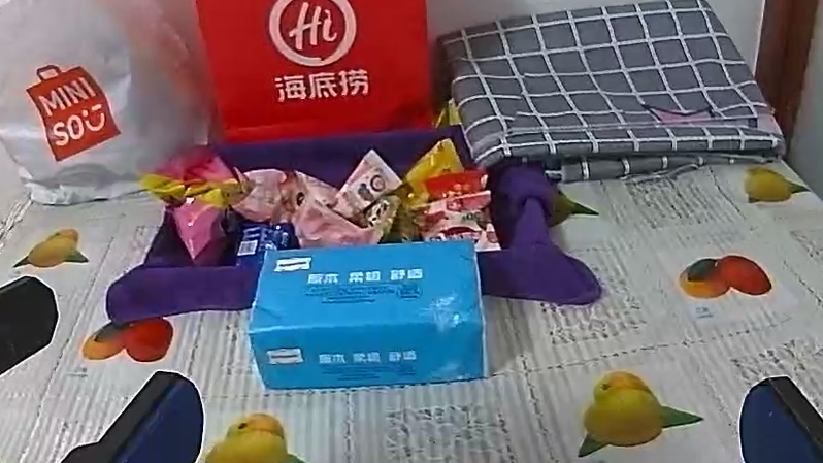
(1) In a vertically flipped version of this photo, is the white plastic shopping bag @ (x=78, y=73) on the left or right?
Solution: Left
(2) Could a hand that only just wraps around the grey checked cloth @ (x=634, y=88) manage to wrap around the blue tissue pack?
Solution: Yes
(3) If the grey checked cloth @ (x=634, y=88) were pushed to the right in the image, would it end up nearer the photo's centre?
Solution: No
